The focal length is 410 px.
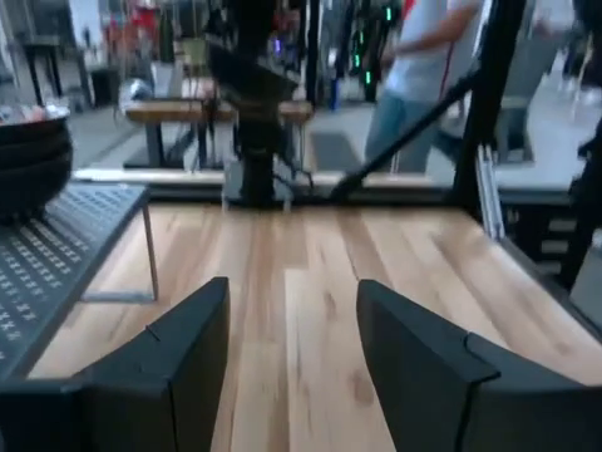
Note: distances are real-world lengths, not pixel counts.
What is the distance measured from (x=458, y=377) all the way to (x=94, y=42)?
5.43 meters

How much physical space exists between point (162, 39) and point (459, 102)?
182.0 cm

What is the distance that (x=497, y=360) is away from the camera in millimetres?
68

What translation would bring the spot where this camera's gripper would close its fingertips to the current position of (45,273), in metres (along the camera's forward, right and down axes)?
(0.151, -0.174, 0.012)

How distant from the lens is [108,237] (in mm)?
311

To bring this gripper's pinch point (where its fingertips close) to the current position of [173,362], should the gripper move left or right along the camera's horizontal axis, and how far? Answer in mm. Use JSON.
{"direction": "left", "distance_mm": 19}

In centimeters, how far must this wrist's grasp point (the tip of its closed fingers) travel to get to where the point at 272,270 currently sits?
43.3

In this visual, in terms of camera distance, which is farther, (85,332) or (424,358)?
(85,332)

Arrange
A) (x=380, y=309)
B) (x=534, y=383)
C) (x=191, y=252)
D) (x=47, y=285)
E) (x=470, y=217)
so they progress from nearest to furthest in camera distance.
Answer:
(x=534, y=383)
(x=380, y=309)
(x=47, y=285)
(x=191, y=252)
(x=470, y=217)

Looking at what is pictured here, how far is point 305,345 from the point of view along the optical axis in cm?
41.2

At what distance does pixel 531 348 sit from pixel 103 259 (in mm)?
416

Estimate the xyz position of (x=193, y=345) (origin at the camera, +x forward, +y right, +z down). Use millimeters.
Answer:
(66, -18, 20)

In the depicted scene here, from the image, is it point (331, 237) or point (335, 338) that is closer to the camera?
point (335, 338)

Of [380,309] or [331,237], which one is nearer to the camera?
[380,309]

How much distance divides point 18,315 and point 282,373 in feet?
0.76

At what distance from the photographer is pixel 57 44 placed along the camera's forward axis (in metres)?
4.45

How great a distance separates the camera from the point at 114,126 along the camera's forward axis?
4.44 m

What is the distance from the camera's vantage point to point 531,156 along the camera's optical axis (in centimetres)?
278.8

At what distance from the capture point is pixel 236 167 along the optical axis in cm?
79.7

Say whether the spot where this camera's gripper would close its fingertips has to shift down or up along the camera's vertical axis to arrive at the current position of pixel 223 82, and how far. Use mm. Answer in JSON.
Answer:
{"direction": "up", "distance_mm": 206}

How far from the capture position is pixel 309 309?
467 millimetres

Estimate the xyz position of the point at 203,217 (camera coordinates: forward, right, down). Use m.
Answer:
(0.679, -0.166, -0.014)

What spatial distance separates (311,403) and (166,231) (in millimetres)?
380

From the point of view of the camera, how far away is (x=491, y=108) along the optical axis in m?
0.68

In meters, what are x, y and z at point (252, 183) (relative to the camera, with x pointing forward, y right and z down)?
(0.707, -0.085, -0.073)

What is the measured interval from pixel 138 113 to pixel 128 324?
1.52 m

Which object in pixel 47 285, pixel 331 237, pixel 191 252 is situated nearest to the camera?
pixel 47 285
